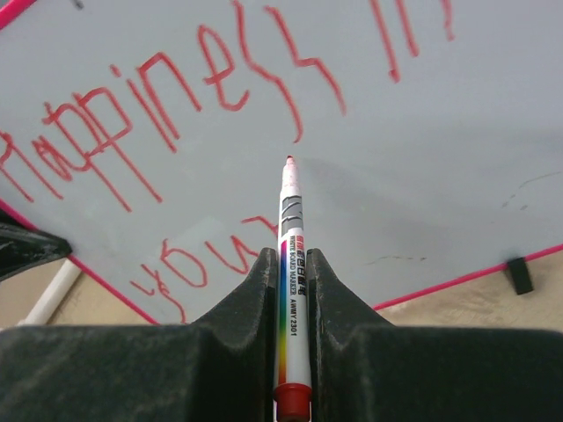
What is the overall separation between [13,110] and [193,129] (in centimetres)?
10.2

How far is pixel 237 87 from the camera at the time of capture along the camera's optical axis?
0.208 meters

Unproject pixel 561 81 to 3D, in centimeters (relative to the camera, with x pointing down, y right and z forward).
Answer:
(-6.9, 14.8, 19.4)

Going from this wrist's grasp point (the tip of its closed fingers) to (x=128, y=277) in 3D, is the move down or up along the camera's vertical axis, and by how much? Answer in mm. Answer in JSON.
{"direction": "down", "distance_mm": 24}

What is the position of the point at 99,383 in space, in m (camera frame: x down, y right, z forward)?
(0.015, -0.015, 0.032)

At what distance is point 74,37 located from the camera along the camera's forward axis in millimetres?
200

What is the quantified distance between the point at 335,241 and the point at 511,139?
128 millimetres

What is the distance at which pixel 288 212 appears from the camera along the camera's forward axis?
156mm

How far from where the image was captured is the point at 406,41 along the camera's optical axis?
188mm

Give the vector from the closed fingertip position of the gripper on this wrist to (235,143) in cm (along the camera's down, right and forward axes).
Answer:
(-6.8, -3.1, 8.1)

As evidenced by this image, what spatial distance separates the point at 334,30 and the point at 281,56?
3.0 centimetres

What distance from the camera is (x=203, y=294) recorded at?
12.25 inches

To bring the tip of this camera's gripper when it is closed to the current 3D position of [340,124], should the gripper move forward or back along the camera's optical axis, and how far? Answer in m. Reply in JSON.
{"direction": "forward", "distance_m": 0.070}

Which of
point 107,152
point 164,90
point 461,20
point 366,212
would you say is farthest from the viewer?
point 366,212

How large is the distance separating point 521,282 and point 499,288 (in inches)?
0.89

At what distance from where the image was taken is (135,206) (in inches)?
10.19

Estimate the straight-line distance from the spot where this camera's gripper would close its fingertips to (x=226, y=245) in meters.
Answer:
0.138

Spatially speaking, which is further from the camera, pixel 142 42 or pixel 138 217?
pixel 138 217

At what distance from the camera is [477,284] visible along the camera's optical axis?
304 millimetres

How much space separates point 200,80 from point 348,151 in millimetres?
93

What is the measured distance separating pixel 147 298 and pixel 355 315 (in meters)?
0.262

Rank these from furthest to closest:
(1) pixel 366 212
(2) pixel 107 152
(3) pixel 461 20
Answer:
1. (1) pixel 366 212
2. (2) pixel 107 152
3. (3) pixel 461 20

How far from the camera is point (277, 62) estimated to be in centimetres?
19.9

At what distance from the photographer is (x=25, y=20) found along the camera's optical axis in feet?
0.639

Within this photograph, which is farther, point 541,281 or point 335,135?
point 541,281

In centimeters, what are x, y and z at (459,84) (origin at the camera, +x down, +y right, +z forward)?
(-6.7, 9.5, 19.9)

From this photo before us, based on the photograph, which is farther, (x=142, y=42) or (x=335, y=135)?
(x=335, y=135)
